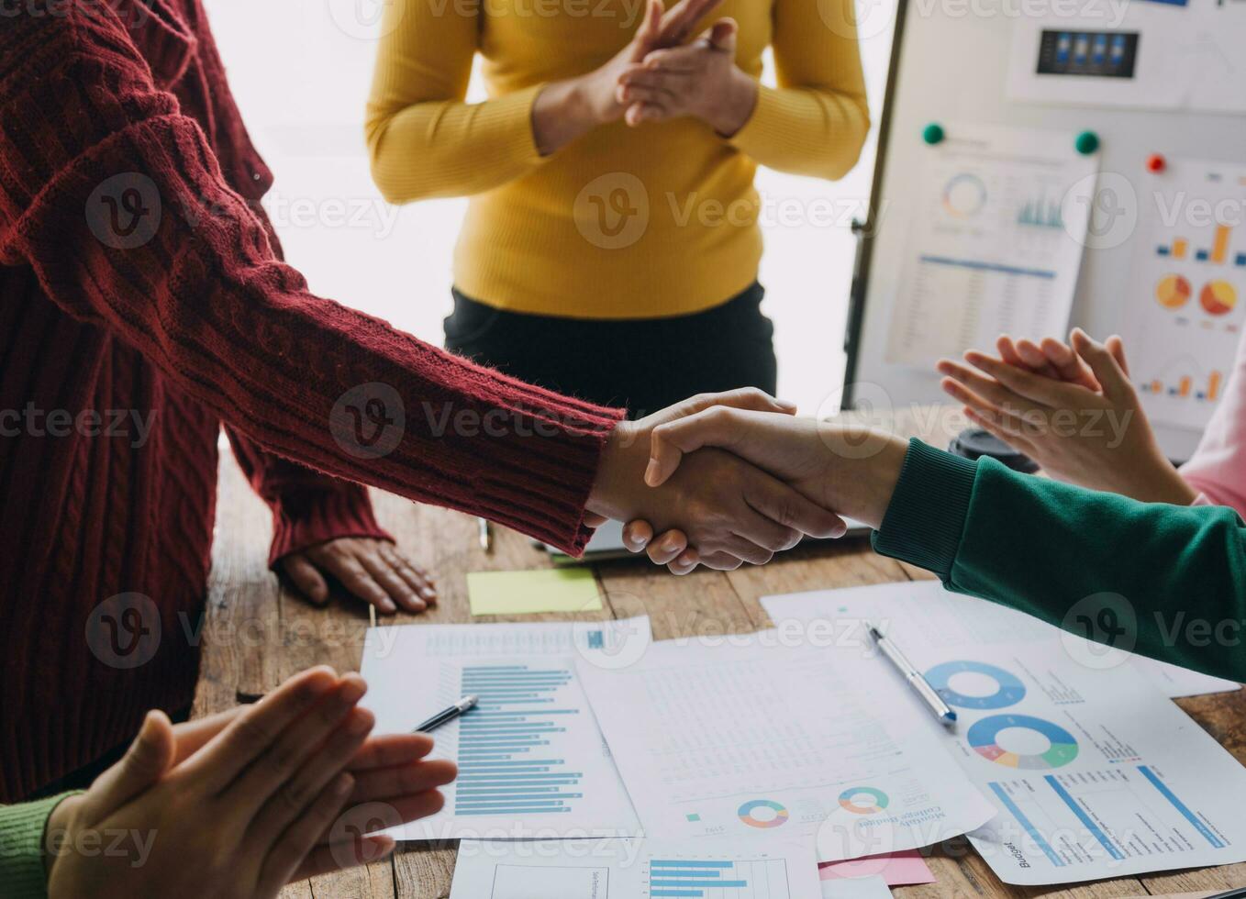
How broad is the black and silver pen seen at (x=912, y=676)? Give it in m. Format: JSON
Answer:
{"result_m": 0.010}
Can you estimate how long the pink sticky note seen at (x=883, y=868) is? Give it in m. Format: JSON
Answer:
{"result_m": 0.062}
At what distance from the camera does the white document seen at (x=960, y=626) appear? Give it in m. Format: JSON
Answer:
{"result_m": 1.098}
Length of the green sticky note seen at (x=532, y=592)? Give it in m. Format: JSON
Answer:
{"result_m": 0.092}
Camera-to-black and silver pen seen at (x=912, y=676) range? Give it in m. Format: JSON
Answer:
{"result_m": 1.028}
What is the true length of the white document seen at (x=960, y=626), not its size in pixels? Give it in m. Format: JSON
Answer:
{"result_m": 0.338}
